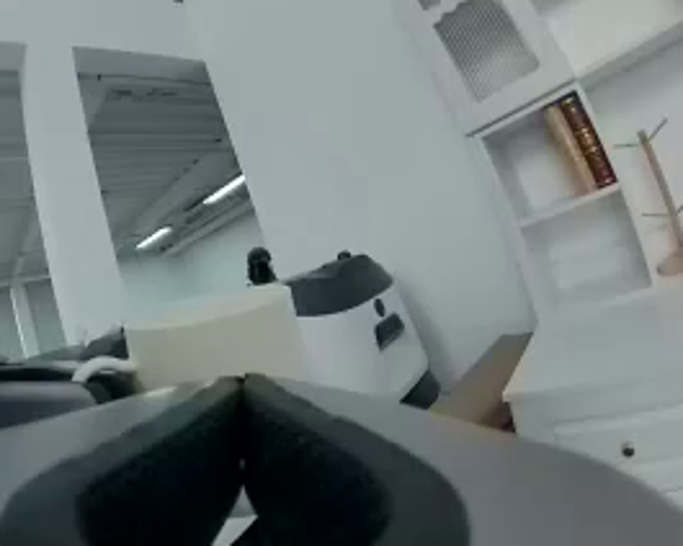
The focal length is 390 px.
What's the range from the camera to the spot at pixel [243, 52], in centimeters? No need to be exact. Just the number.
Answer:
155
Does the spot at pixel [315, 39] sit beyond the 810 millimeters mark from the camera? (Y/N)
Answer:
Y
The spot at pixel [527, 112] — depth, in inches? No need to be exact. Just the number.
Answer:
33
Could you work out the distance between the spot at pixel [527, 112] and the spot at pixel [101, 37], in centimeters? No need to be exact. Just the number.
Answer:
167
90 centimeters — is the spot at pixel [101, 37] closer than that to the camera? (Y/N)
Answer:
N
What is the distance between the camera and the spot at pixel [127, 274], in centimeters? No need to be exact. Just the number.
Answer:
512
